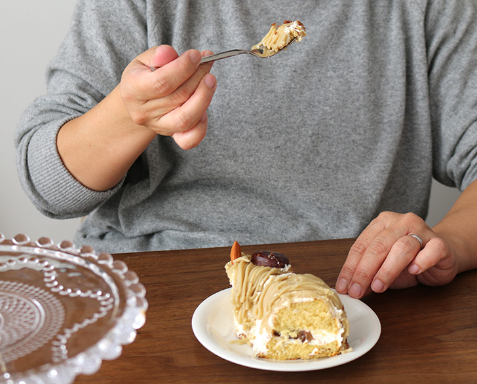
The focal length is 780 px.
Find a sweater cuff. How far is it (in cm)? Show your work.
Location: (60, 178)
Edges: (33, 135), (84, 214)
Apparent size = √((84 - 33)² + (214 - 135)²) = 94 px
Actual size ≈ 10.7 cm
Distance = focal length · actual size / apparent size = 780 · 10.7 / 94 = 88.8 cm
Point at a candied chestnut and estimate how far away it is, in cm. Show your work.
Location: (269, 259)
Edges: (251, 257), (289, 261)
Apparent size = √((289 - 251)² + (261 - 257)²) = 38 px
Actual size ≈ 3.3 cm
Distance = focal length · actual size / apparent size = 780 · 3.3 / 38 = 67.7 cm
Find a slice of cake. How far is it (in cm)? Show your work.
Location: (284, 308)
Edges: (227, 263), (341, 352)
Apparent size = √((341 - 227)² + (352 - 263)²) = 145 px
Actual size ≈ 11.5 cm
Distance = focal length · actual size / apparent size = 780 · 11.5 / 145 = 61.9 cm
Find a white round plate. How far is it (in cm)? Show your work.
Location: (240, 354)
Edges: (193, 331), (377, 339)
Apparent size = √((377 - 193)² + (339 - 331)²) = 184 px
Actual size ≈ 15.0 cm
Distance = focal length · actual size / apparent size = 780 · 15.0 / 184 = 63.6 cm
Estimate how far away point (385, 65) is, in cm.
102.8
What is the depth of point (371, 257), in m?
0.722
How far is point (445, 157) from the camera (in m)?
1.074
